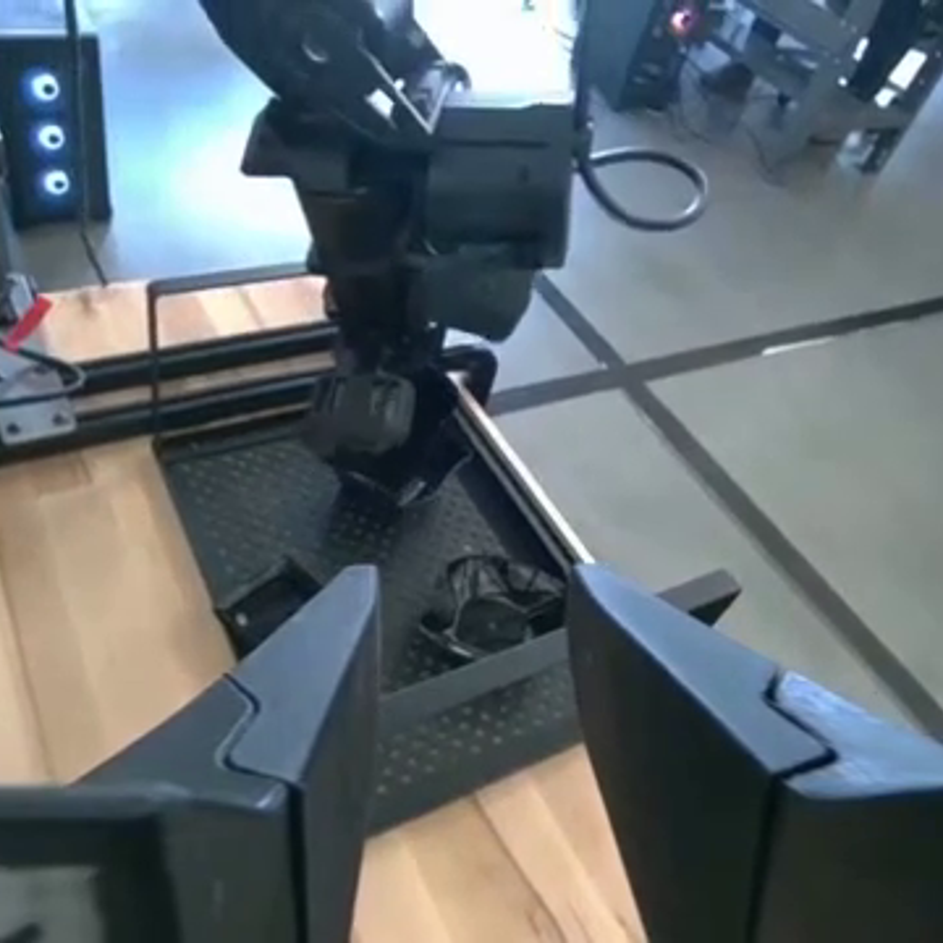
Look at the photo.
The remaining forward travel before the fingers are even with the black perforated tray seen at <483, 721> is 0.348 m.
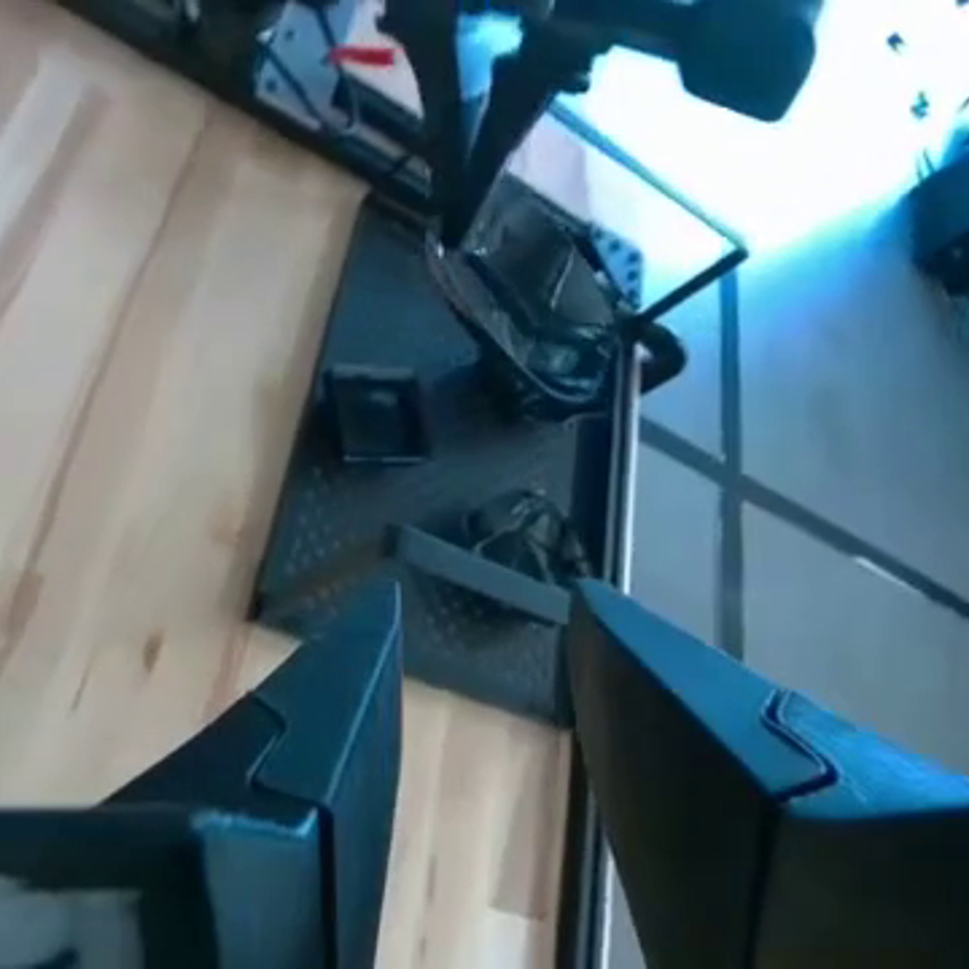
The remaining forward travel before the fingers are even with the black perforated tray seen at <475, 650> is 0.381 m.
